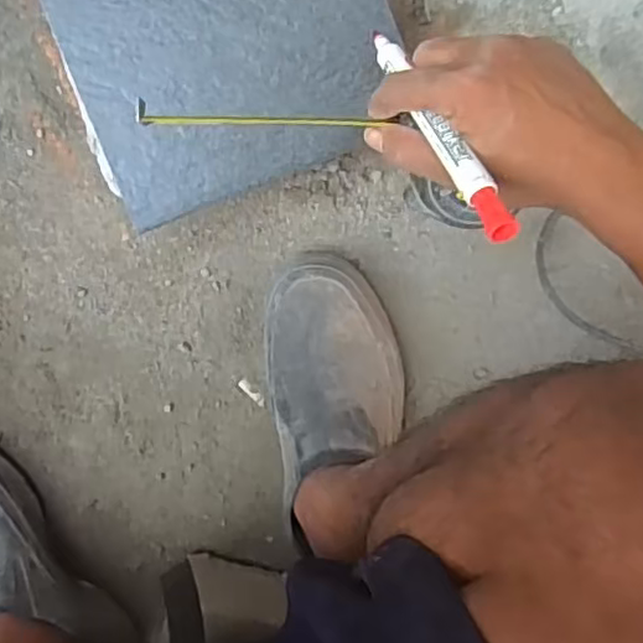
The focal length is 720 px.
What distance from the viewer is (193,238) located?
0.583 meters

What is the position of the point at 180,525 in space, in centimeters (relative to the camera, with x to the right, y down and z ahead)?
(-12.8, 17.3, 64.9)

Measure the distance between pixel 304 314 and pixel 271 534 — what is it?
0.707 ft

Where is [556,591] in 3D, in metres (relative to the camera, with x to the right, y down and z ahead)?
(0.063, 0.072, 0.221)

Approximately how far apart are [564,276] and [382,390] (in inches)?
6.75

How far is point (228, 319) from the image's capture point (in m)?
0.605

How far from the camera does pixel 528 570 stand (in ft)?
0.765

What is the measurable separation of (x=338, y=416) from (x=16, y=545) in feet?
0.912

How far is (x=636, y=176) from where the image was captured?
0.347 meters

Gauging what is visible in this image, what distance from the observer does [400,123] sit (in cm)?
38.2

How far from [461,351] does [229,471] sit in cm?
22.2

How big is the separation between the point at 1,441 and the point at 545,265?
477mm

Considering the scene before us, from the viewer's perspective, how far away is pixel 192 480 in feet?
2.095

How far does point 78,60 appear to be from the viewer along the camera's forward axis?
0.455 meters

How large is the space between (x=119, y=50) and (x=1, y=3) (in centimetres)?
15.9

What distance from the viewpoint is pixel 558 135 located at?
0.344m

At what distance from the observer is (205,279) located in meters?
0.593

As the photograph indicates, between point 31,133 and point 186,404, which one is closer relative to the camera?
point 31,133

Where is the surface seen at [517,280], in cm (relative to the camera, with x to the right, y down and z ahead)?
(15.4, -3.8, 60.1)
